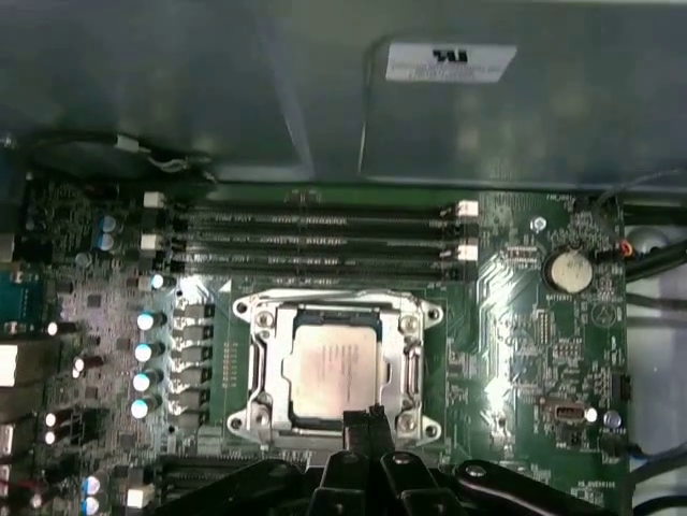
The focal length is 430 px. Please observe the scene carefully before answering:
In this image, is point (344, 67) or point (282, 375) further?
point (282, 375)

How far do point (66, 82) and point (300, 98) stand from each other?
0.231ft

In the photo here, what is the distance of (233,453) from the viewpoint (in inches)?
8.02

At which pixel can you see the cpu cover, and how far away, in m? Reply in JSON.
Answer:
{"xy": [260, 360], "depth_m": 0.203}

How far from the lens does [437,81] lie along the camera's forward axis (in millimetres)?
117

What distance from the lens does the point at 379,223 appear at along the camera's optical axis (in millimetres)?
211

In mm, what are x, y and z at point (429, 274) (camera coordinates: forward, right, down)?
(209, 43, 6)

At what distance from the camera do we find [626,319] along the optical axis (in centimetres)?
20.9

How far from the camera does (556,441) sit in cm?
20.4

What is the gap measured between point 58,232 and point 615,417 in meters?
0.290

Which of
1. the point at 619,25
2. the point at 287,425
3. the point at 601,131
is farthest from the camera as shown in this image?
the point at 287,425

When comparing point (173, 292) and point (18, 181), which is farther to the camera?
point (173, 292)

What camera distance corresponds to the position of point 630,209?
8.92 inches

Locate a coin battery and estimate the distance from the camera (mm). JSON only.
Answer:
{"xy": [568, 272], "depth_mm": 205}

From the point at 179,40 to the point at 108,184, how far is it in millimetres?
134

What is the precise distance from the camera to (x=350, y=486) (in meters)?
0.095

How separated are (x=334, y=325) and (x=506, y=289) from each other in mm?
87

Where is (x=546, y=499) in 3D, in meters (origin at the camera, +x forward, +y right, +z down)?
(0.097, 0.047, 0.054)

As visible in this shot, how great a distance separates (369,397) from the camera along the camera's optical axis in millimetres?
199
